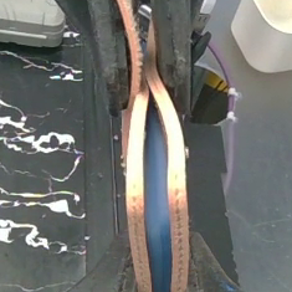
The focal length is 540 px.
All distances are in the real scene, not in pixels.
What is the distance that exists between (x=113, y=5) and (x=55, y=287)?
417mm

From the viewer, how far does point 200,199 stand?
22.68 inches

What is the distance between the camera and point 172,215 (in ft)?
0.33

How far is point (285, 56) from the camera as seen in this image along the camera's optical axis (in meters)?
0.67

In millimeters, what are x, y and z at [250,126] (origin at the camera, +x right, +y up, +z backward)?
(127, 23, -648)

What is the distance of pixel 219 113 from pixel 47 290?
0.948 ft

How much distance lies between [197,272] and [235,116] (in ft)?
1.83

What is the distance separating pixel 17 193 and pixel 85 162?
7.8 cm

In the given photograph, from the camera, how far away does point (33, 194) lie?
1.780ft

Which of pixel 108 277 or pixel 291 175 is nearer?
pixel 108 277

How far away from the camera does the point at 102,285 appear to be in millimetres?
99

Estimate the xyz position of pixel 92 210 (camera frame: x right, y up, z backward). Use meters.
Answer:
(-0.054, -0.066, -0.545)

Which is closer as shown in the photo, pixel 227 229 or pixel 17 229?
pixel 17 229

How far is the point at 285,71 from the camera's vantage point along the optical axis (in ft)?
2.33

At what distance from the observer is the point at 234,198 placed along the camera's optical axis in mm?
586

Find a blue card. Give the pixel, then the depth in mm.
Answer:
(156,226), 102 mm

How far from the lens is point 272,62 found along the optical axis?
681mm

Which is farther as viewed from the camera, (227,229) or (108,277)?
(227,229)
